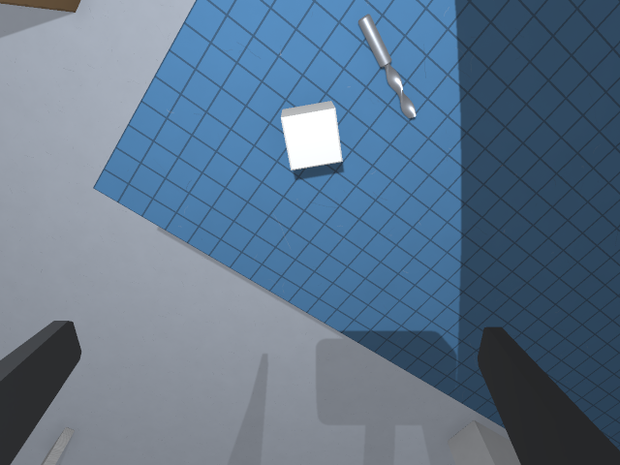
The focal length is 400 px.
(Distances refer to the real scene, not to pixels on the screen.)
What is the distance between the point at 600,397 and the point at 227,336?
1059 mm

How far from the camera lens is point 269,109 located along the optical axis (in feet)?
1.358

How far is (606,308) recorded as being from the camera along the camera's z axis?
1.765 feet

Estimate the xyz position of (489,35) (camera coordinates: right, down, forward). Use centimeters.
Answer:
(17.5, -19.2, 38.9)

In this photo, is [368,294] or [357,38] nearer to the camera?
[357,38]

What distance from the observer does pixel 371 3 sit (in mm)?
375

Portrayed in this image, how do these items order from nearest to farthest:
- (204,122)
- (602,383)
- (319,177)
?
(204,122) → (319,177) → (602,383)

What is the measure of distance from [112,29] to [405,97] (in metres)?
0.870

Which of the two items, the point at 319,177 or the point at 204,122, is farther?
the point at 319,177

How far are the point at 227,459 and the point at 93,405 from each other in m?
0.566

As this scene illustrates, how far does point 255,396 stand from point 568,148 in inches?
53.64

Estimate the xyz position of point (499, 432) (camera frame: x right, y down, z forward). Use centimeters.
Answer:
(77.0, 81.2, 162.9)

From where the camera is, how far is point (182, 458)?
64.47 inches

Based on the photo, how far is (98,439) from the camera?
157.3 cm

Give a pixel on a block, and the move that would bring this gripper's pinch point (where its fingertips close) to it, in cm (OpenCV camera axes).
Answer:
(311, 135), offset (1.0, -12.0, 26.7)

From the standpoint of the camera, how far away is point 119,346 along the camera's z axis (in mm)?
1379

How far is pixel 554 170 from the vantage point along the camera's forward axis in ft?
1.479

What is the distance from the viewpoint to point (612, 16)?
15.17 inches
